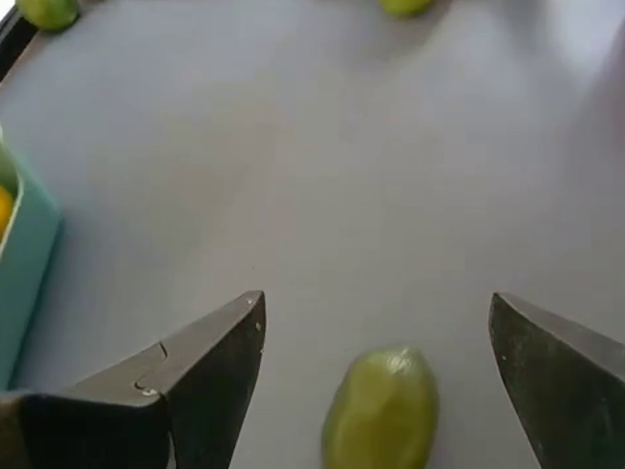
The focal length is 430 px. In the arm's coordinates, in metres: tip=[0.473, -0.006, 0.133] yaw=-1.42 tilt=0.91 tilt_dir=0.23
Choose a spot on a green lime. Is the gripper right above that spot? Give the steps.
Green lime: at (381, 406)
Where the gripper would land: (387, 391)
Offset right in the image ≈ -0.003 m
Offset up in the image ≈ -0.007 m
Image right, in the arm's axes = (cos(yaw), sin(yaw)) = (cos(-1.42), sin(-1.42)) = (0.150, -0.989)
Image up, in the arm's axes = (-sin(yaw), cos(yaw)) = (0.989, 0.150)
Move = offset right × image right + offset up × image up = -0.003 × (0.150, -0.989) + (-0.007) × (0.989, 0.150) = (-0.007, 0.002) m
Goal = tip + move = (0.473, -0.006) + (-0.007, 0.002) = (0.466, -0.004) m
Distance to move = √((-0.007)² + 0.002²) = 0.007 m
Lined up (within 0.02 m)? 0.007 < 0.02, so yes
